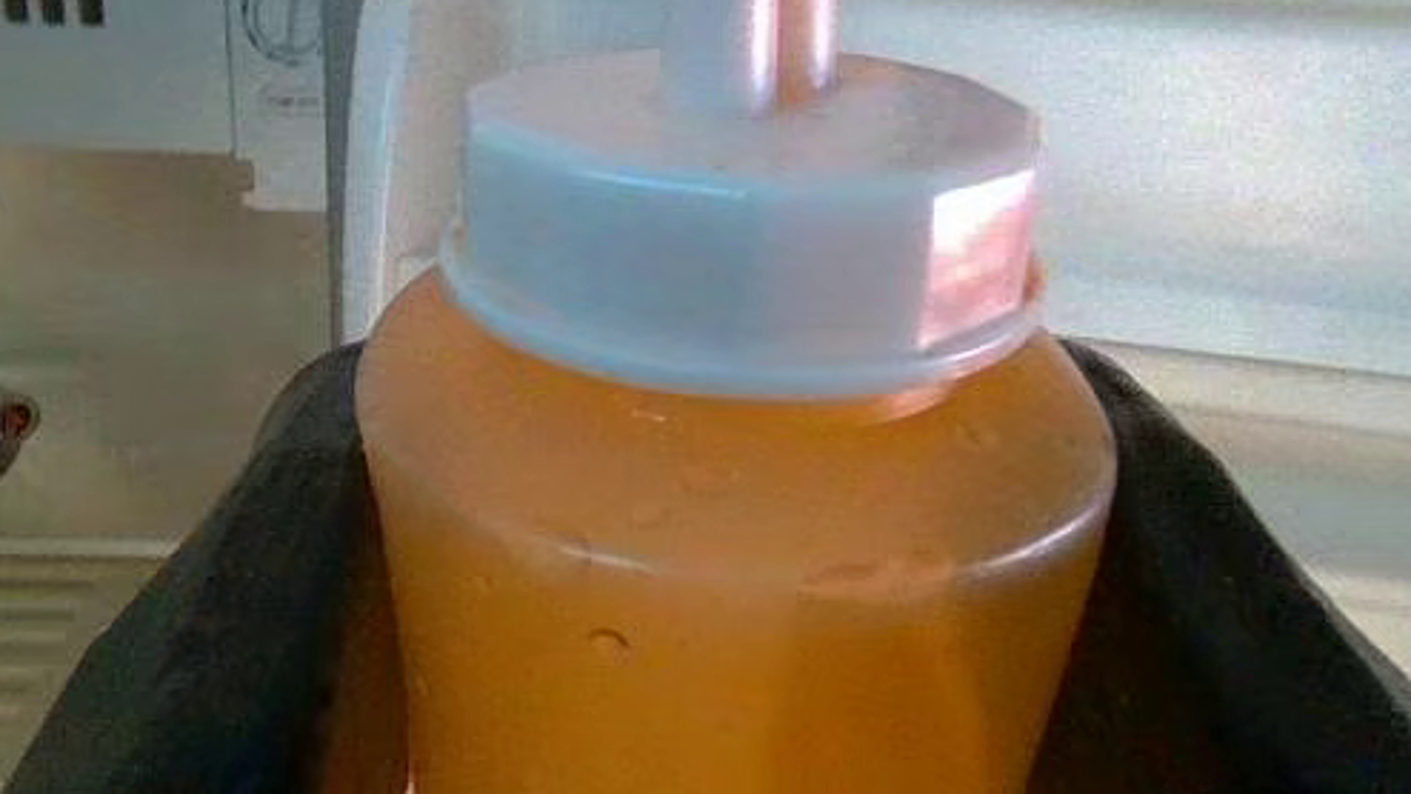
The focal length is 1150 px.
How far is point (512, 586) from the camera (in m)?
0.062
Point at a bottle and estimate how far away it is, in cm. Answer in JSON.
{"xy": [744, 464], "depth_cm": 6.1}
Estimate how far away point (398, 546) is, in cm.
6.7
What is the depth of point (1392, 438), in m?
0.281
